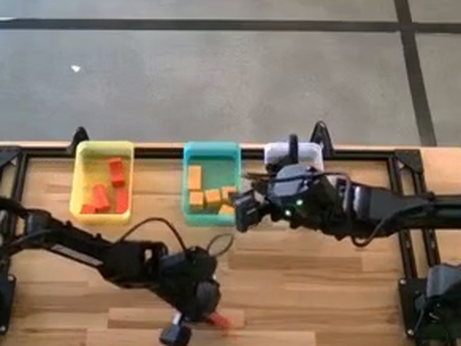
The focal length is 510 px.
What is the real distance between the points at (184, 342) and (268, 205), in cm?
29.3
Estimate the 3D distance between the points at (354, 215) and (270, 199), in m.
0.158
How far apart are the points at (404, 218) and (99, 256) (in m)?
0.460
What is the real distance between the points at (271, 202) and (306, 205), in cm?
11.2
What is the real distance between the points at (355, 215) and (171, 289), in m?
0.351
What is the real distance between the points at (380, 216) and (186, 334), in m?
0.406
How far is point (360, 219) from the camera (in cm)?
74.1
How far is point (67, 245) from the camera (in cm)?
74.6
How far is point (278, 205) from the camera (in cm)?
84.7
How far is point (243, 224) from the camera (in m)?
0.831
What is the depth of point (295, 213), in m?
0.822
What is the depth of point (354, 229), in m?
0.749
